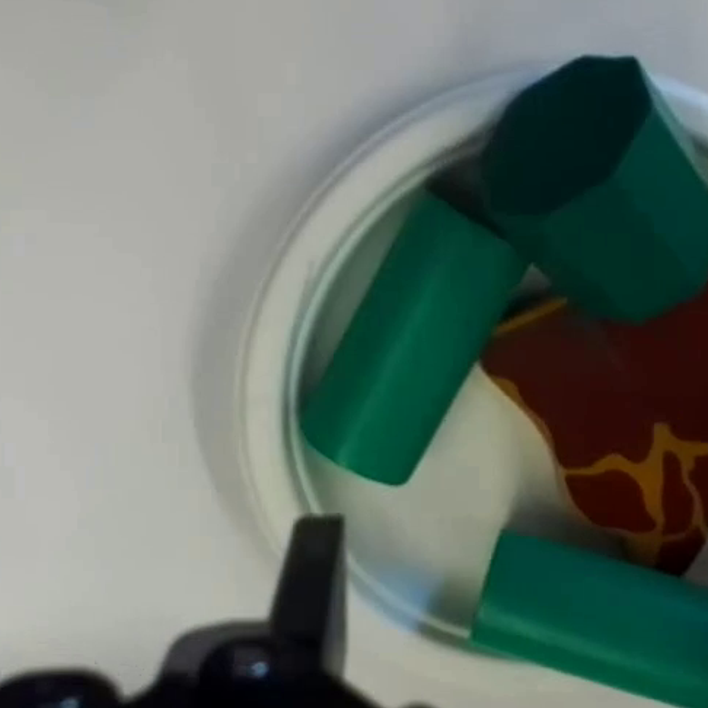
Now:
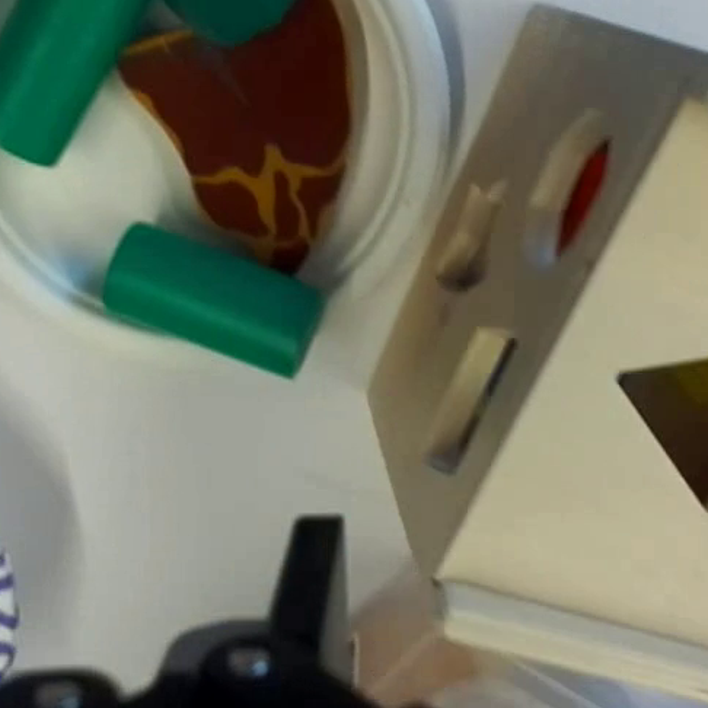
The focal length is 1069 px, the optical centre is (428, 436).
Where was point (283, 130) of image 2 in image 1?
[675, 404]
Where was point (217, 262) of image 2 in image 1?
[607, 576]
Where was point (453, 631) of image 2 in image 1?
out of view
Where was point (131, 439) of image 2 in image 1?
out of view
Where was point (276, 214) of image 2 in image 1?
[664, 503]
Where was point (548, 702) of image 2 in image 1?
out of view
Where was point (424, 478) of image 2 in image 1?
out of view
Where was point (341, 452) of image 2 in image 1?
out of view
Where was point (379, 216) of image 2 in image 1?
out of view
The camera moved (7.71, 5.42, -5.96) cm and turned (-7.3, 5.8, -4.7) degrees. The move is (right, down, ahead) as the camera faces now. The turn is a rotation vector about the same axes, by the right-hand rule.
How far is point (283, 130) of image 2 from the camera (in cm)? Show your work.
Match in image 1: (675, 404)
Lens distortion: small
Corrected for the turn = (675, 404) rotated by (7.3, -5.8, 4.7) degrees = (573, 284)
Parallax in x = 573 - 283 = 290 px
Pixels from centre = 573 - 428 = 145 px
Depth = (focal length * move right - pixels from centre * move ahead) / parallax = (1069 * 7.71 - 145 * (-5.96)) / 290 = (8241.99 - (-864.2)) / 290 = 9106.19 / 290 = 31.4 cm
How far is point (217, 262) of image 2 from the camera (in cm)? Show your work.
Match in image 1: (607, 576)
Lens distortion: small
Corrected for the turn = (607, 576) rotated by (7.3, -5.8, 4.7) degrees = (490, 448)
Parallax in x = 490 - 217 = 273 px
Pixels from centre = 490 - 428 = 62 px
Depth = (focal length * move right - pixels from centre * move ahead) / parallax = (1069 * 7.71 - 62 * (-5.96)) / 273 = (8241.99 - (-369.52)) / 273 = 8611.51 / 273 = 31.5 cm
